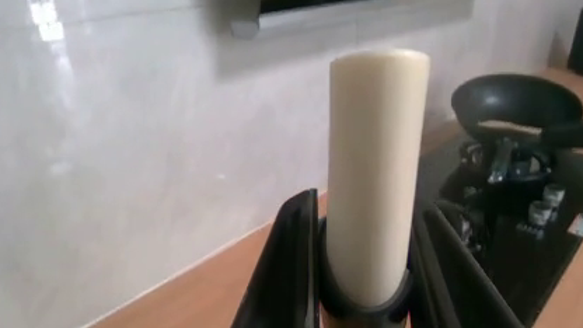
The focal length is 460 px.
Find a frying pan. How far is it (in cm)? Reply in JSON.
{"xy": [517, 104], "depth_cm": 104.1}
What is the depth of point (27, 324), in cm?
58.9
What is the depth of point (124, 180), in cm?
61.5
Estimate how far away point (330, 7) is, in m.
0.62
